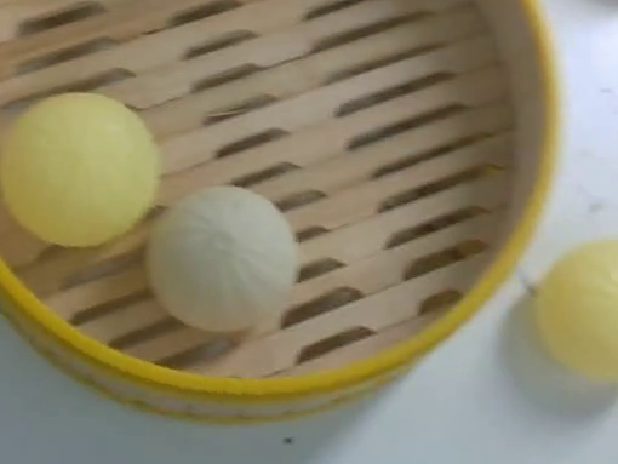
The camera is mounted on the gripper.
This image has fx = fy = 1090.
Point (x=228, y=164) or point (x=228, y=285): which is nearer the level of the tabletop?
Point (x=228, y=164)
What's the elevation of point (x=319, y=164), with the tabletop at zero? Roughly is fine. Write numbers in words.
Three centimetres
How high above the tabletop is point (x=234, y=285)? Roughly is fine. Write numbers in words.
Six centimetres
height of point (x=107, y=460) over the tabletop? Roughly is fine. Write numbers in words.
Zero centimetres
